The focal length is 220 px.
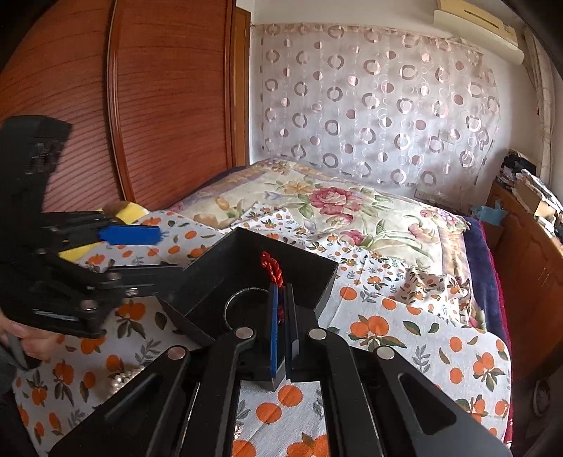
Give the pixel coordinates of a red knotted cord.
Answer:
(273, 269)

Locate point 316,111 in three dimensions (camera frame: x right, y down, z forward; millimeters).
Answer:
(328, -1156, 1739)

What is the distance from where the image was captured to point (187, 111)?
876 millimetres

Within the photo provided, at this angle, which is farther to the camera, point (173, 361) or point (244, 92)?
point (244, 92)

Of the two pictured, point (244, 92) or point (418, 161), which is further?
point (244, 92)

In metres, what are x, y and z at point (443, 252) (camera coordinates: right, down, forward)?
(0.687, 0.067, 0.720)

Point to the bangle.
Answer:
(246, 299)

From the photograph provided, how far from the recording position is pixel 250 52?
5.307ft

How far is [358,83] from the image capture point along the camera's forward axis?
4.641 feet

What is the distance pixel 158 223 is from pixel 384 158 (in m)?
1.879

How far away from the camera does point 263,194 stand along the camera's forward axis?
1048mm

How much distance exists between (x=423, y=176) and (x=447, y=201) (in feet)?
1.056

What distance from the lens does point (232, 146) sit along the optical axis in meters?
1.273

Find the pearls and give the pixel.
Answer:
(123, 380)

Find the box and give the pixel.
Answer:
[225,271]

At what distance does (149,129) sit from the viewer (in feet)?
2.394

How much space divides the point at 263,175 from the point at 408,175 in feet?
4.393

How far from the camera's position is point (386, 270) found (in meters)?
0.640

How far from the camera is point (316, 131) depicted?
1.854 metres

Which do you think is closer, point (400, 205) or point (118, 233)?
point (118, 233)

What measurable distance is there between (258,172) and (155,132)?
636mm
